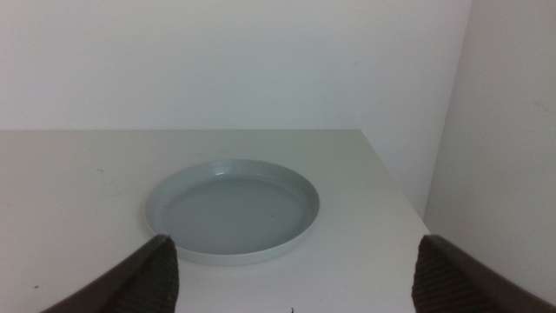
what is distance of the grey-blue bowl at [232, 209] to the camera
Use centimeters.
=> 43.7cm
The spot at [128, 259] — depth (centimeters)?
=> 9.8cm
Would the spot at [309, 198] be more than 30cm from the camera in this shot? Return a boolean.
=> true
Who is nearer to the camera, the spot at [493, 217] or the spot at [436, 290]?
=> the spot at [436, 290]
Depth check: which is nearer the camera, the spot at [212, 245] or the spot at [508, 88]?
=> the spot at [212, 245]
